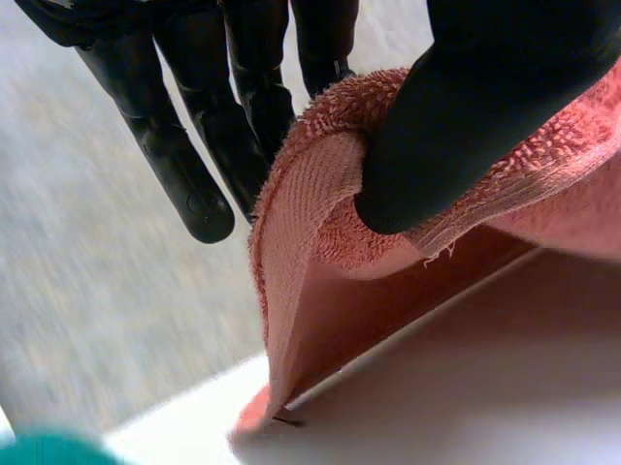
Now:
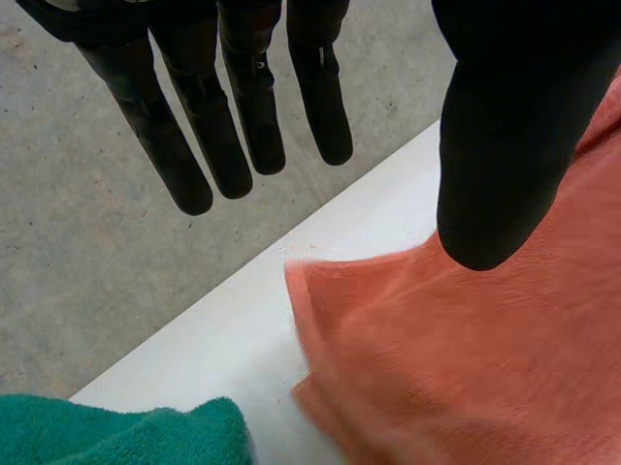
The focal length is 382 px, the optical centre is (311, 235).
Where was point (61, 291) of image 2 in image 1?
[133, 317]
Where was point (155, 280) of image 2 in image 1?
[224, 325]
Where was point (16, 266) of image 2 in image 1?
[99, 285]
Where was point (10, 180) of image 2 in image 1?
[115, 201]
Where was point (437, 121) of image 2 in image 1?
hidden
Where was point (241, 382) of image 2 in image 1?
out of view
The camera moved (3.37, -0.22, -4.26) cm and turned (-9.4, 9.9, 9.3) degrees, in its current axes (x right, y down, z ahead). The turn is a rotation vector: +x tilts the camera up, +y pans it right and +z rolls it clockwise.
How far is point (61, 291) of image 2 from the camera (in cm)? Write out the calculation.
Match in image 1: (133, 317)
Lens distortion: small
Without the rotation = (133, 317) rotated by (9.4, -9.9, -9.3) degrees = (64, 293)
Shift in x = 64 - 61 = 3 px, too small to triangulate
Depth by eye ≈ 51.0 cm
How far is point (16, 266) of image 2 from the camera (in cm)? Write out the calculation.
Match in image 1: (99, 285)
Lens distortion: small
Without the rotation = (99, 285) rotated by (9.4, -9.9, -9.3) degrees = (15, 267)
Shift in x = 15 - 16 = -1 px, too small to triangulate
Depth by eye ≈ 48.6 cm
